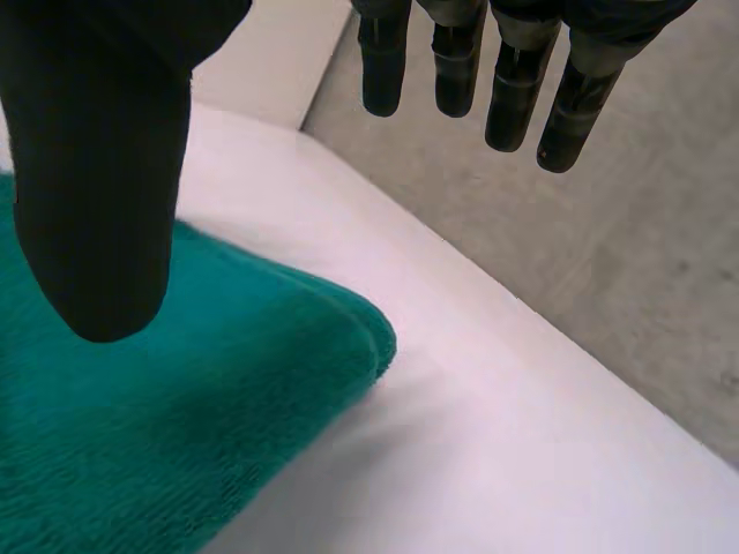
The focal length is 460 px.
1. What's the camera's distance to pixel (x=547, y=404) in cm? Number only.
45.2
2. Pixel (x=470, y=130): less than 100cm from camera? True or false?
true
3. How far away does pixel (x=561, y=206) sit from the point where this was shot in cm? Number only.
61.1
4. which one closer to camera, pixel (x=452, y=441) or pixel (x=580, y=267)?
pixel (x=452, y=441)
5. Between pixel (x=296, y=204) and pixel (x=281, y=29), what's closest to the camera?
pixel (x=296, y=204)
6. Measure the straight-line distance from pixel (x=561, y=206) to pixel (x=580, y=267). (Unit: cm) Number only.
8.6
